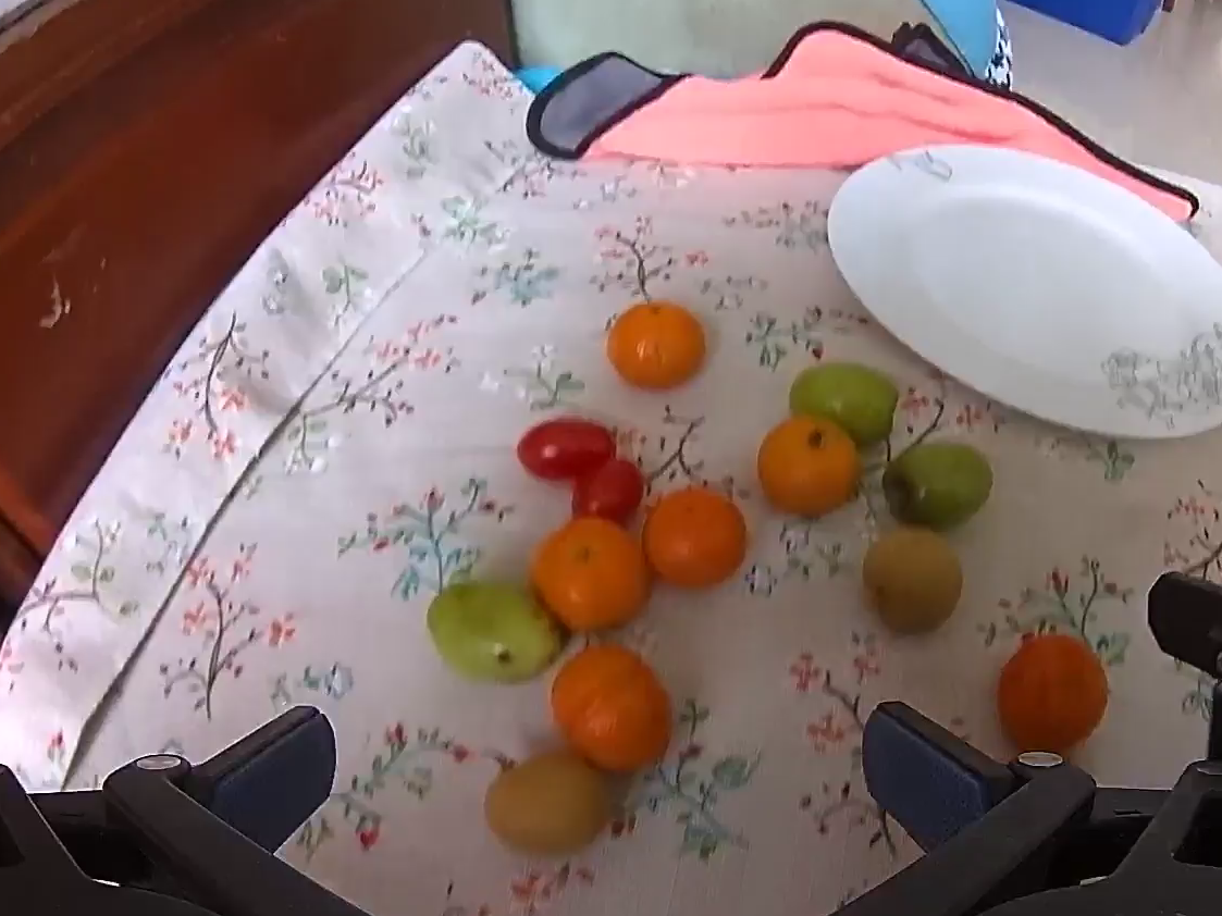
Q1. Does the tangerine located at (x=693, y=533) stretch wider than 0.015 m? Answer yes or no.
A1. Yes.

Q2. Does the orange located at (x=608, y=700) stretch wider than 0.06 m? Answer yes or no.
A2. No.

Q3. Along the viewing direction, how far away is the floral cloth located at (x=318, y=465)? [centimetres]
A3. Around 28.4 cm.

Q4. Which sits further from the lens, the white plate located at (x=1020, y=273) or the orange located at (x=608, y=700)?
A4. The white plate.

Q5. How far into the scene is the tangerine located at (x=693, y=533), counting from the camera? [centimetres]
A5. Around 22.6 cm.

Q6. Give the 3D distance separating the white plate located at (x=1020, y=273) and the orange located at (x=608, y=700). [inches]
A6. Around 10.4 in.

